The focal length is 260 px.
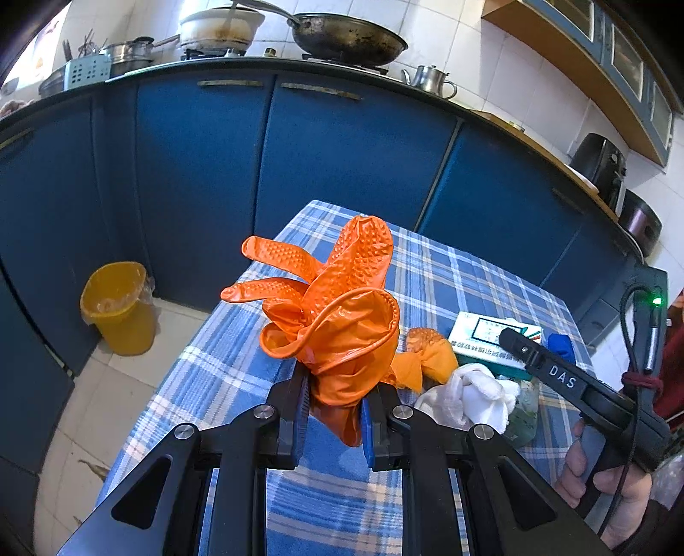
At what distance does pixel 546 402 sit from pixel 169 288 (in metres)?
0.98

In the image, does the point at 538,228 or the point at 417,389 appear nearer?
the point at 417,389

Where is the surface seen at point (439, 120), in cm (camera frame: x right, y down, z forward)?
(20.6, -34.3, 41.8)

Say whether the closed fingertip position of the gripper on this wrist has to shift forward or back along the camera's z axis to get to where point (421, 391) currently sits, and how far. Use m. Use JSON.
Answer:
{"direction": "forward", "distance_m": 0.063}

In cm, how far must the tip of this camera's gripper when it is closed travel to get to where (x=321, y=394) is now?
3.6

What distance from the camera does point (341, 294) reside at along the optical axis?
103mm

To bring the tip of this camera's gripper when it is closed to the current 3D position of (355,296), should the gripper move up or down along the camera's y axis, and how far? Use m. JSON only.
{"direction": "up", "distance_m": 0.033}

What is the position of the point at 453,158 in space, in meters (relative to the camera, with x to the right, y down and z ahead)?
(0.245, -0.279, 0.462)

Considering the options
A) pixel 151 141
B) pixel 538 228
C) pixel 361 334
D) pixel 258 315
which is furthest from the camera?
pixel 538 228

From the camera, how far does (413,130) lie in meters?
0.44

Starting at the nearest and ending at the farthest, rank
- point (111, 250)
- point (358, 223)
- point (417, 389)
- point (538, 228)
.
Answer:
point (358, 223)
point (417, 389)
point (538, 228)
point (111, 250)

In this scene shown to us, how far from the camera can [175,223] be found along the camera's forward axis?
0.60m

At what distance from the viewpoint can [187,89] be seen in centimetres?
37.9

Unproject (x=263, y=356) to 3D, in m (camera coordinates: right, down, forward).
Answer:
(-0.055, 0.048, 0.189)

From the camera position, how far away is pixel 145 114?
401 mm

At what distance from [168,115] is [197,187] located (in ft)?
0.67

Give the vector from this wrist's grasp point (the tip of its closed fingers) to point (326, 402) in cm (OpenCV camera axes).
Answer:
(-0.3, 0.6, -3.8)

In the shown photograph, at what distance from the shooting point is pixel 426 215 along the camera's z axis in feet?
1.83

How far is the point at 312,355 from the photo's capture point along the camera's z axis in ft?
0.30

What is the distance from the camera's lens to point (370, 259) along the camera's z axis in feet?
0.36

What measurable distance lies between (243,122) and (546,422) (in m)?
0.69

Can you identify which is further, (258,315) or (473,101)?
(473,101)

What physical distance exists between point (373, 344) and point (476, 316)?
0.623ft

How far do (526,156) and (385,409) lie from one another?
630mm

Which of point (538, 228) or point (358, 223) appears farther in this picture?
point (538, 228)

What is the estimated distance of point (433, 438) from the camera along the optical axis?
0.06m

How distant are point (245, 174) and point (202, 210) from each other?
15.5 cm
